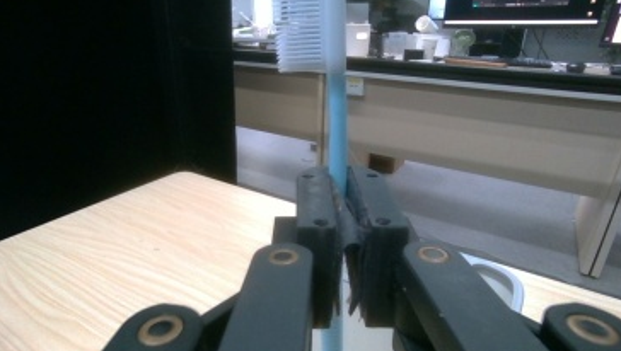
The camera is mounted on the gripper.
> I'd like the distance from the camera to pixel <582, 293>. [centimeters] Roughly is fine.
40 centimeters.
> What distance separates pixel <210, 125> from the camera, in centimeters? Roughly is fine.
152 centimeters.
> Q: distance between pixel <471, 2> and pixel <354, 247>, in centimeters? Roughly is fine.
182 centimeters.
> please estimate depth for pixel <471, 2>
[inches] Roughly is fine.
63 inches.
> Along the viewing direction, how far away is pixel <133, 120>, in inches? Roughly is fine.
56 inches.
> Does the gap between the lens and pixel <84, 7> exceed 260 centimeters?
No.
